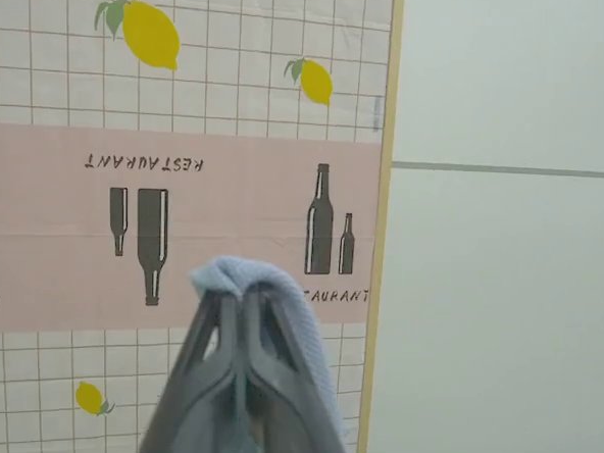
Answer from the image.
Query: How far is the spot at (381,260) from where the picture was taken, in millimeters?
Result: About 879 millimeters.
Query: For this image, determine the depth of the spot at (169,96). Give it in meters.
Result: Close to 0.719 meters.
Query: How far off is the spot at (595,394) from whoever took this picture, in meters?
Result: That's 1.348 meters.
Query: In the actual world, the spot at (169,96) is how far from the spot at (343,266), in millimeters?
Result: Roughly 390 millimeters in a straight line.
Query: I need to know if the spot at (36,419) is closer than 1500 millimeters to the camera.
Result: Yes.
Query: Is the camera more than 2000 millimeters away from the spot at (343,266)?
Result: No.
